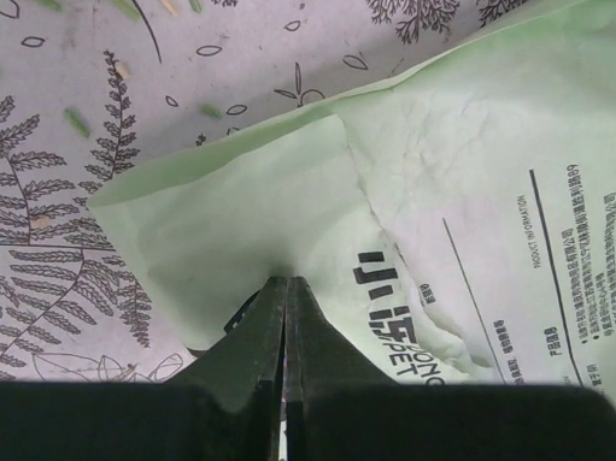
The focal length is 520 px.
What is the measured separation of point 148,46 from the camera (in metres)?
0.114

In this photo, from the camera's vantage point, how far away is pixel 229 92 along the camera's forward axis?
0.410 ft

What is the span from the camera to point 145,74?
11.6 cm

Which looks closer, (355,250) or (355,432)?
(355,432)

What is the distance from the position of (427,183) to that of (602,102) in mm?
50

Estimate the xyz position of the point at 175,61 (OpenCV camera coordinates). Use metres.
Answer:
(-0.031, -0.039, 0.118)

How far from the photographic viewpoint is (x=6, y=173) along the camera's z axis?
0.114m

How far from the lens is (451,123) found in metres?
0.134

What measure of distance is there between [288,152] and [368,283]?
0.156 ft

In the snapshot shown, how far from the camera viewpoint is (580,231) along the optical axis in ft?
0.509

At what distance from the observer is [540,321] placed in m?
0.172

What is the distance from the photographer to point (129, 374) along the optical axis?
0.145 meters

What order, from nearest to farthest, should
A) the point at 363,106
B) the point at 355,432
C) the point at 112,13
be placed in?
1. the point at 355,432
2. the point at 112,13
3. the point at 363,106

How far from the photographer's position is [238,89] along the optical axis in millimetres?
125

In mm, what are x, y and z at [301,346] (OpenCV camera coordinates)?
(-1, 21, 93)

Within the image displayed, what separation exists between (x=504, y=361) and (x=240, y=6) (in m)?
0.142

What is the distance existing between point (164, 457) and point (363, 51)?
4.74 inches

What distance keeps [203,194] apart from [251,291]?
0.107 feet

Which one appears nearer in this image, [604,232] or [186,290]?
[186,290]

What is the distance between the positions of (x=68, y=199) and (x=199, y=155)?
3.3cm

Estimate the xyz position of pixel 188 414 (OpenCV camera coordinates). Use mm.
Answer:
(-8, 12, 33)

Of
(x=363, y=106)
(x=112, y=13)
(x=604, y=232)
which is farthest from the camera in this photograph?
(x=604, y=232)

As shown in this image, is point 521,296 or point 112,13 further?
point 521,296
